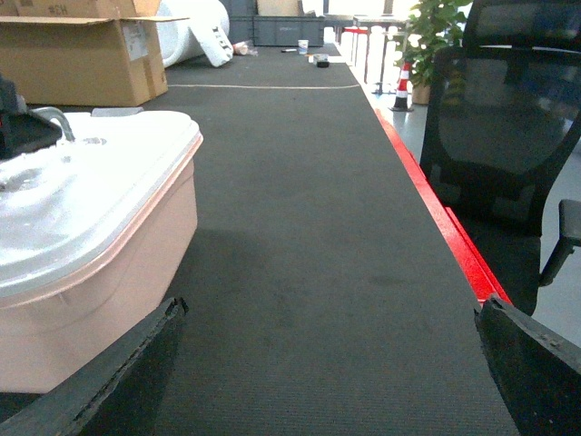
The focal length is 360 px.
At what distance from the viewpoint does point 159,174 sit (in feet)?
1.10

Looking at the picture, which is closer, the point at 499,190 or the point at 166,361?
the point at 166,361

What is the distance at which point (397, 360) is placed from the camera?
0.34 metres

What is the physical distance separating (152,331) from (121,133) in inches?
14.65

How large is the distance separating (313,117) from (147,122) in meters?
0.69

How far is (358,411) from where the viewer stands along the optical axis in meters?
0.30

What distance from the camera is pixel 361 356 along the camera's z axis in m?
0.35

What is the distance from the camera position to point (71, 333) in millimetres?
253

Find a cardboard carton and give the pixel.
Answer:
(83, 54)

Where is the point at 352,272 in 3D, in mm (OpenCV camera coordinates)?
(70, 57, 455)

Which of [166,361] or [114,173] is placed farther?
[114,173]

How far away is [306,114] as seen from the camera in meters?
1.08

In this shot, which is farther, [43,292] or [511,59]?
[511,59]

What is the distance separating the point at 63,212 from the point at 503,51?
1296 mm

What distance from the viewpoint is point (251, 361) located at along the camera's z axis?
1.119 ft

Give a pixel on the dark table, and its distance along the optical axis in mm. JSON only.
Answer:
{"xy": [300, 182], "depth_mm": 687}

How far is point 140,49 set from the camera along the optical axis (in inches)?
45.01

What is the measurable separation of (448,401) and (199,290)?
278mm

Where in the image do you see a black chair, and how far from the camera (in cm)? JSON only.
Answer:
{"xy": [508, 119], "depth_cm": 115.2}

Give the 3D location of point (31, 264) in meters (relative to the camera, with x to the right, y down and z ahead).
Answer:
(-0.154, 0.022, 0.211)
